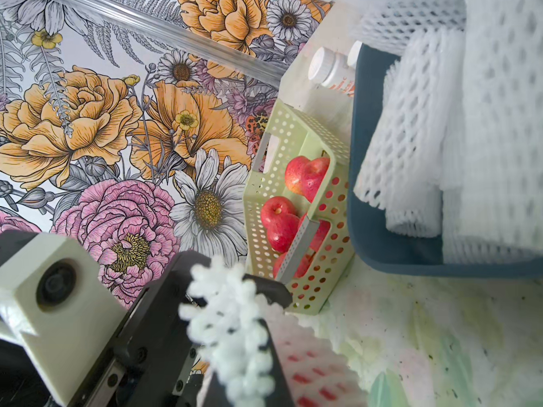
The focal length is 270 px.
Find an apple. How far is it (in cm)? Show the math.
Location: (277, 206)
Endpoints: (260, 217), (291, 201)
Size in pixels = √((291 − 260)² + (217 − 201)²) = 35 px
Actual size ≈ 5.8 cm
Depth = focal length × actual size / size in pixels = 270 × 5.8 / 35 = 44.7 cm
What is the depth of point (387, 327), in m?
0.246
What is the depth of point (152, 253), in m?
0.700
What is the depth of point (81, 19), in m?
0.772
